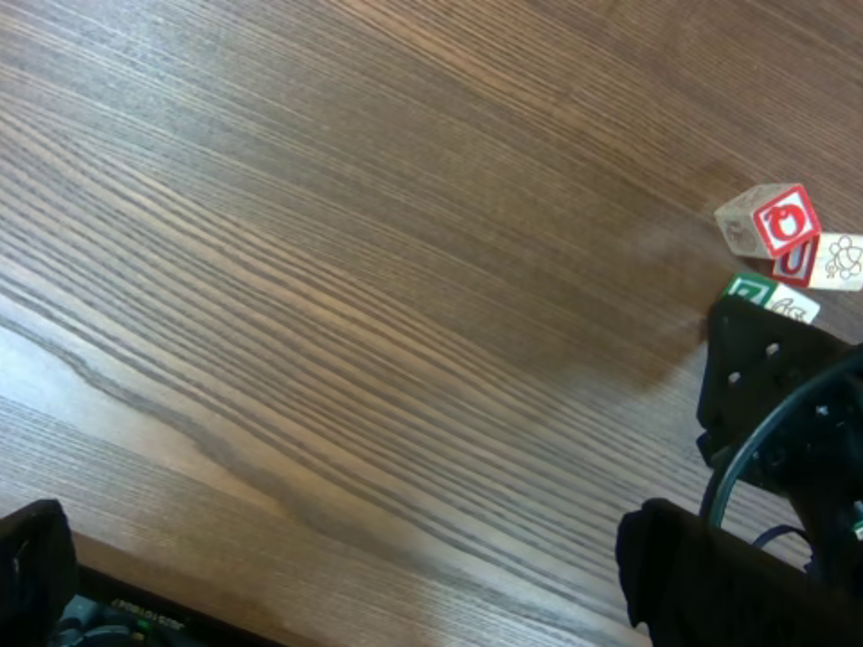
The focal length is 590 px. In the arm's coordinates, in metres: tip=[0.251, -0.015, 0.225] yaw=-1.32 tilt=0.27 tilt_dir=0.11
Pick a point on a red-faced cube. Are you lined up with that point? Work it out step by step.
Red-faced cube: pixel (768, 221)
Where the gripper would land: (338, 305)
Gap right in the image ≈ 0.223 m
Gap up in the image ≈ 0.049 m
Image right, in the arm's axes = (cos(yaw), sin(yaw)) = (cos(-1.32), sin(-1.32)) = (0.248, -0.969)
Image up, in the arm's axes = (-sin(yaw), cos(yaw)) = (0.969, 0.248)
Move = gap right * image right + gap up * image up = 0.223 * (0.248, -0.969) + 0.049 * (0.969, 0.248) = (0.103, -0.204) m
Goal = tip + move = (0.251, -0.015) + (0.103, -0.204) = (0.354, -0.219) m
Length of the move = sqrt(0.103^2 + (-0.204)^2) = 0.229 m
Lined up (within 0.02 m)? 0.229 >= 0.02, so no
